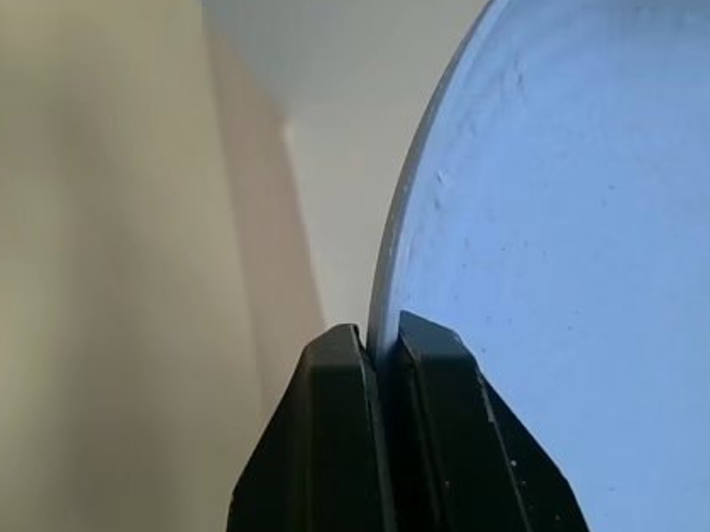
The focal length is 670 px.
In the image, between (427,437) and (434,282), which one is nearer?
(427,437)

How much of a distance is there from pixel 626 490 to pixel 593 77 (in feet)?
0.27

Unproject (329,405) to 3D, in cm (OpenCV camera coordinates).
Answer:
(-0.3, 1.5, 7.0)

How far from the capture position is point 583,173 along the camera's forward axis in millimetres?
134

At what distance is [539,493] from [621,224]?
0.09 metres

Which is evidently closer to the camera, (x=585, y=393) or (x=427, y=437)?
(x=427, y=437)

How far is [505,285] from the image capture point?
0.406 ft

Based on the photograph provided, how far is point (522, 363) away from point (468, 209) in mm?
30

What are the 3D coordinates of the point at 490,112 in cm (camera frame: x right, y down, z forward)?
(2.3, -2.7, 12.0)

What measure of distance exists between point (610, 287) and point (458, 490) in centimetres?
8.5

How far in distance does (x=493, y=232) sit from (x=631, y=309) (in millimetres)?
38

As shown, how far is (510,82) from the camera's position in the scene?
0.400 ft

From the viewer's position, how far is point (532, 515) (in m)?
0.06

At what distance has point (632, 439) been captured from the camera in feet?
0.45

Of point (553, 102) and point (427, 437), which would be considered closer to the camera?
point (427, 437)

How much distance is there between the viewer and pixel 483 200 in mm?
121

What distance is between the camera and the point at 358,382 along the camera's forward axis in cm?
7.3

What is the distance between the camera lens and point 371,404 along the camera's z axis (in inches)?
2.85

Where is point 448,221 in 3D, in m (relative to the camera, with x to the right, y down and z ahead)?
(0.016, -0.008, 0.116)

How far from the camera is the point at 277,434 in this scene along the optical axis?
0.228 feet
